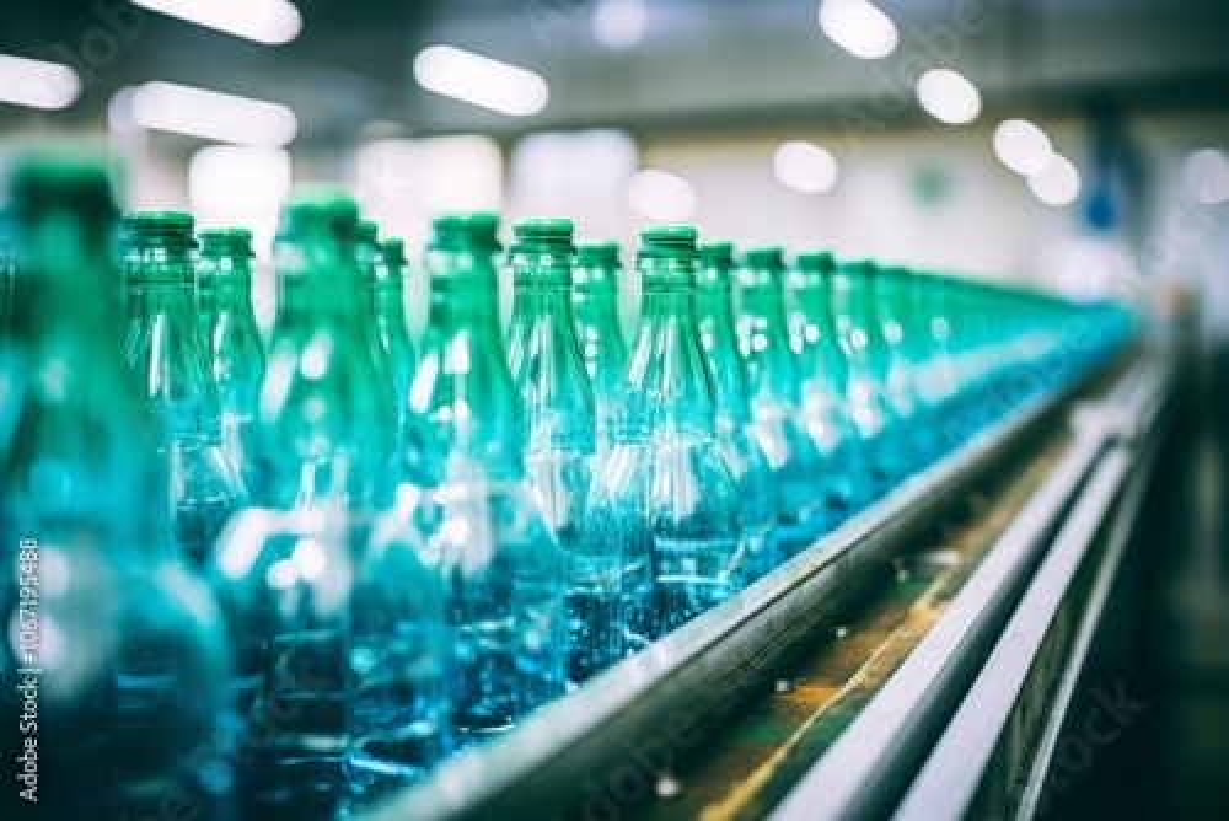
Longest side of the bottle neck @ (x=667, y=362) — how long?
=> Roughly 0.100 metres.
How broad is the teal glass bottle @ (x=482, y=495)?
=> The teal glass bottle @ (x=482, y=495): about 0.061 metres.
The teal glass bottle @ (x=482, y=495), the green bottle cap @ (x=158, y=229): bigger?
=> Larger one: the teal glass bottle.
